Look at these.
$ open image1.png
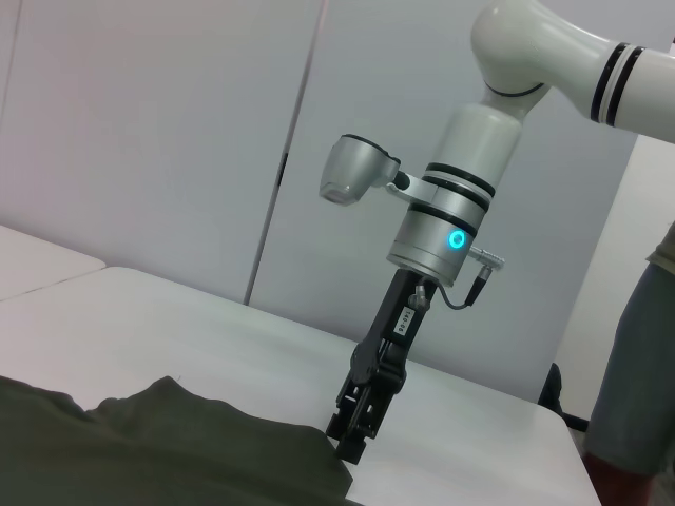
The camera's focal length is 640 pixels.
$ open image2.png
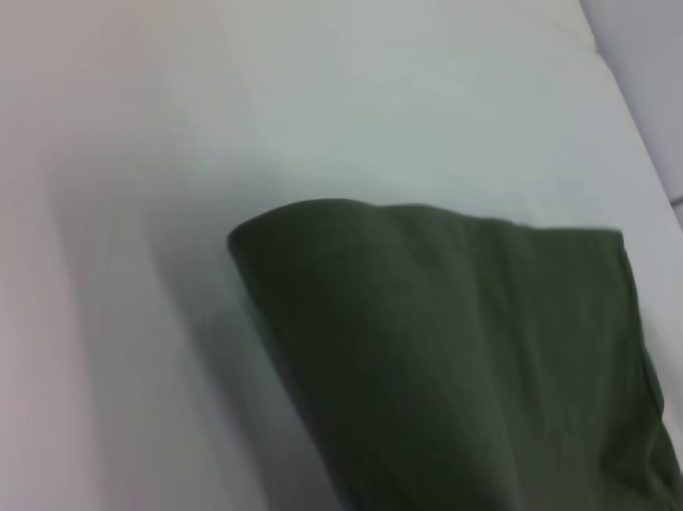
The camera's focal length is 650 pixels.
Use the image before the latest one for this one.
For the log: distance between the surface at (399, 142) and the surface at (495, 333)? about 10.1 inches
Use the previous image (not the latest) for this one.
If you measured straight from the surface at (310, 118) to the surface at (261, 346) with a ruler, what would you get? about 10.9 inches
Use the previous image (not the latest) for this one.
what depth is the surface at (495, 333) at about 30.5 inches
